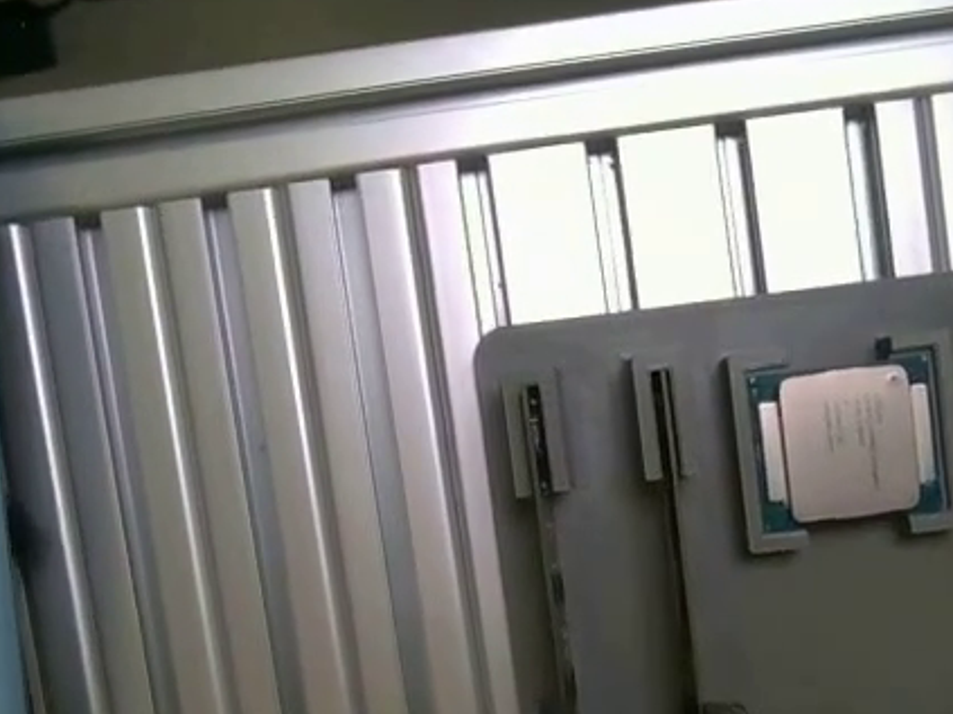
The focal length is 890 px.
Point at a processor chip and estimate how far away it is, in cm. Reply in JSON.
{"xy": [848, 424], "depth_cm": 25.3}
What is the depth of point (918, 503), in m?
0.257
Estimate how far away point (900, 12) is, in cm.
26.8
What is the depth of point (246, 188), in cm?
27.3
